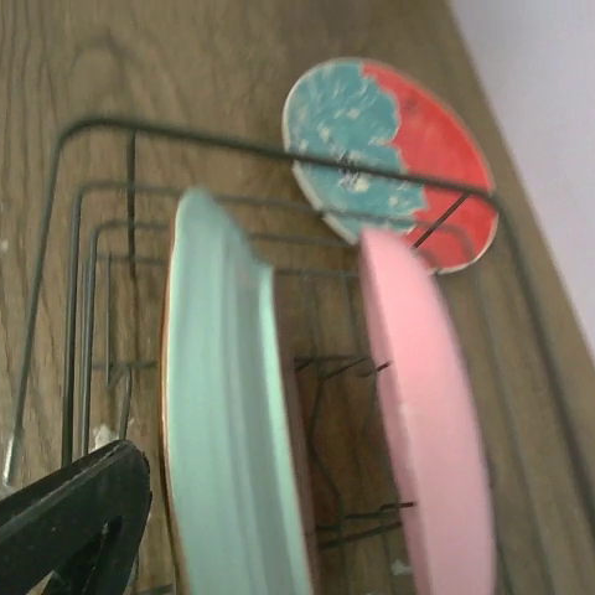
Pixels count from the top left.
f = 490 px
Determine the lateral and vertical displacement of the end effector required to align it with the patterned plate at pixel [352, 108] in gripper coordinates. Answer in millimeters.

The in-plane displacement from the gripper axis to the patterned plate at pixel [352, 108] amounts to 19 millimeters to the left and 42 millimeters up.

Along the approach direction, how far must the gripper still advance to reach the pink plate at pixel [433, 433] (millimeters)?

The approach depth from the fingertips to the pink plate at pixel [433, 433] is about 44 millimeters.

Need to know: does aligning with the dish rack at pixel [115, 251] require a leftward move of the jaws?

Yep

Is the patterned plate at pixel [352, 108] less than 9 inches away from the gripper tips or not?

Nope

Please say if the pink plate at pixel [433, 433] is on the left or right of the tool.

Aligning the TCP with the pink plate at pixel [433, 433] requires a shift to the right.

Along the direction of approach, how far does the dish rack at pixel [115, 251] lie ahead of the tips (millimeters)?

The remaining forward travel before the fingers are even with the dish rack at pixel [115, 251] is 204 millimeters.

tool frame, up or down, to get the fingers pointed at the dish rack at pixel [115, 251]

For pointing at the dish rack at pixel [115, 251], the required vertical shift in the gripper's own frame is down.

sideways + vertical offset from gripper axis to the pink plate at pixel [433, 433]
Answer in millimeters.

In the gripper's frame, pointing the fingers straight at the pink plate at pixel [433, 433] calls for a shift of 18 millimeters to the right and 28 millimeters down.

